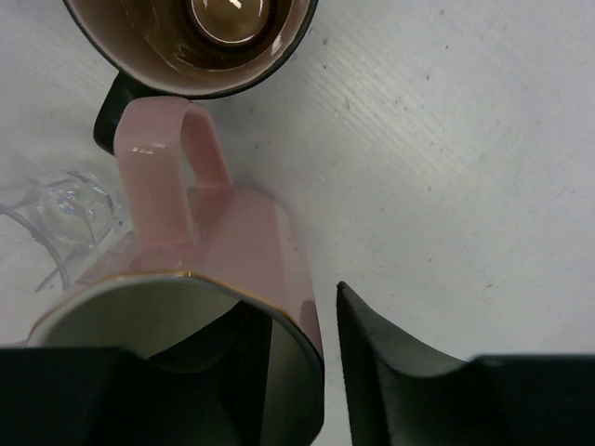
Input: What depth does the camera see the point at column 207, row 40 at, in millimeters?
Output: Maybe 160mm.
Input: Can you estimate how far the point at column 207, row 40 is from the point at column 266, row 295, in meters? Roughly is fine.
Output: roughly 0.12m
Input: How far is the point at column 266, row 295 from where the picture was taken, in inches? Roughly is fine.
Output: About 4in.
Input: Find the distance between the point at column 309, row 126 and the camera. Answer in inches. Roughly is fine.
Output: The camera is 7in from the point at column 309, row 126.
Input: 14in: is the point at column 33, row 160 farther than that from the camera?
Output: No
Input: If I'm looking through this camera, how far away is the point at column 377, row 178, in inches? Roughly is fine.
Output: The camera is 8in from the point at column 377, row 178.
